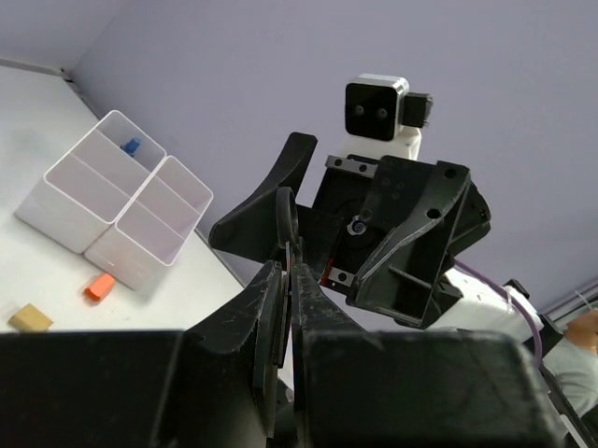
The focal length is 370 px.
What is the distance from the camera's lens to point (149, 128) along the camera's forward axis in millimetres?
778

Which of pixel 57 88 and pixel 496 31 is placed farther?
pixel 57 88

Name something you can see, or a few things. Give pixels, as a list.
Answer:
- clear-white divided tray (70, 210)

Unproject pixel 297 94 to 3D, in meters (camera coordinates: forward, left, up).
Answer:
(0.712, 0.008, 0.262)

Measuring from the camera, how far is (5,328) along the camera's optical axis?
0.36m

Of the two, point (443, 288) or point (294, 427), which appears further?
point (294, 427)

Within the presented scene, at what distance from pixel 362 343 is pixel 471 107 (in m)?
0.74

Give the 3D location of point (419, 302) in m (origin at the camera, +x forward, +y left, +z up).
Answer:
(0.214, -0.069, -0.043)

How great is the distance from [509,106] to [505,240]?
0.25 meters

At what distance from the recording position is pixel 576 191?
0.66 meters

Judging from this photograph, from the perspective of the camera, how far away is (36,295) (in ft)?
1.33

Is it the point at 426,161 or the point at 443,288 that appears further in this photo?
the point at 426,161

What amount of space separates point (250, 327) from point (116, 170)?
51.9 cm

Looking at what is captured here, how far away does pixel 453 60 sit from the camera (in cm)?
65.1

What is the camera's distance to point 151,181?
532 millimetres

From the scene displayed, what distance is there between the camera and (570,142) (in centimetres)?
64.2

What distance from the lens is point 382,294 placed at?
0.19 meters

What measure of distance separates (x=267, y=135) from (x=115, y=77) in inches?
13.77
